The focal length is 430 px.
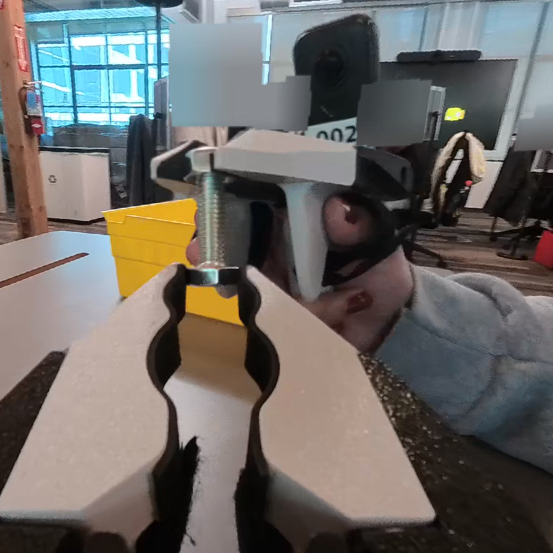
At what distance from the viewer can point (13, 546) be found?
0.051 meters

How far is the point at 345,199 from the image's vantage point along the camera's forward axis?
18.1cm

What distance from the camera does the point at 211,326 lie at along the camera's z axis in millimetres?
434

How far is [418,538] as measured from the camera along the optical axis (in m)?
0.062

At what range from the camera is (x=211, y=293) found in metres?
0.441

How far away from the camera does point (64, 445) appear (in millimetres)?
66

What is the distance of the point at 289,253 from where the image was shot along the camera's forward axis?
0.215 metres

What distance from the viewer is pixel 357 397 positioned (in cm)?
8.6

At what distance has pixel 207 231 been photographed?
13.2cm
